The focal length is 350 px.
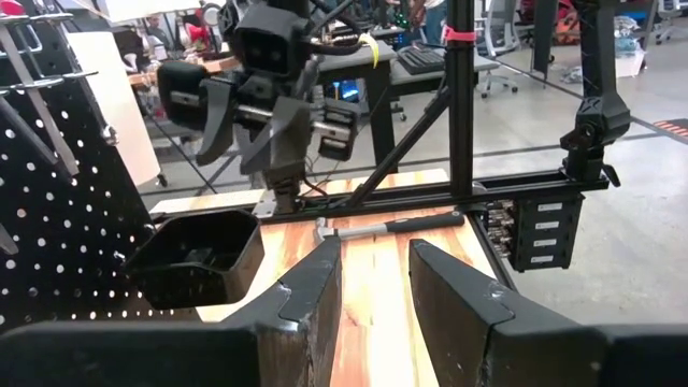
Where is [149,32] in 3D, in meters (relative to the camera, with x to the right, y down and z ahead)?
(-1.264, -1.055, 2.209)

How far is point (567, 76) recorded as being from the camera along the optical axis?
457.4 centimetres

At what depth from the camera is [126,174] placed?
348 mm

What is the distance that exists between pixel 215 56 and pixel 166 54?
0.356 m

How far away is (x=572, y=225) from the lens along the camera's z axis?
2.379 ft

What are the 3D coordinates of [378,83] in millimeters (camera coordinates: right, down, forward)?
(110, -392, 1197)

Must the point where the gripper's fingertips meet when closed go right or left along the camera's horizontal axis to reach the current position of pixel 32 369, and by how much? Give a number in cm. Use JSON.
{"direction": "left", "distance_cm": 4.1}

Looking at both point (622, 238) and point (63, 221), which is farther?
point (622, 238)

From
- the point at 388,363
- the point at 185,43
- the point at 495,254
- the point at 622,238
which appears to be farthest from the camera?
the point at 185,43

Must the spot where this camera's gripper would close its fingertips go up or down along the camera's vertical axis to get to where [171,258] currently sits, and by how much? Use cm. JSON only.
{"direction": "down", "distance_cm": 4.8}

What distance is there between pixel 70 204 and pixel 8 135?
0.068m

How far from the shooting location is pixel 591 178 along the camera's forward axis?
2.257 ft

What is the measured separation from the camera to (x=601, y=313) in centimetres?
139.1

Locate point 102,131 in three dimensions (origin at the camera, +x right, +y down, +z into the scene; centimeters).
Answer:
(-22.8, -6.1, 32.1)

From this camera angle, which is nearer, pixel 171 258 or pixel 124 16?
pixel 171 258

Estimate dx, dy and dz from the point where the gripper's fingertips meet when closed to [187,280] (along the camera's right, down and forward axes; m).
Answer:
(-0.157, 0.057, 0.209)

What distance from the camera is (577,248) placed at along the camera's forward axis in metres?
1.745

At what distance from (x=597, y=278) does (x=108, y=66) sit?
190.0cm

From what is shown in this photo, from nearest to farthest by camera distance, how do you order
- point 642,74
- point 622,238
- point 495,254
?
point 495,254 → point 622,238 → point 642,74

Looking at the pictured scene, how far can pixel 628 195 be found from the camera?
2096 millimetres

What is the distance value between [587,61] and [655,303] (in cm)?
130.3

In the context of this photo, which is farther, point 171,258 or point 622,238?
point 622,238

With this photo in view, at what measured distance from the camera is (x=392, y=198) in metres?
0.753

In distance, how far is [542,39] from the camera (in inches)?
191.18

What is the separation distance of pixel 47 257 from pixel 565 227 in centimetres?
83.3

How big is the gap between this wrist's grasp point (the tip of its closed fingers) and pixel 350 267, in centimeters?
50.2

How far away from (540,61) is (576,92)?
1134 millimetres
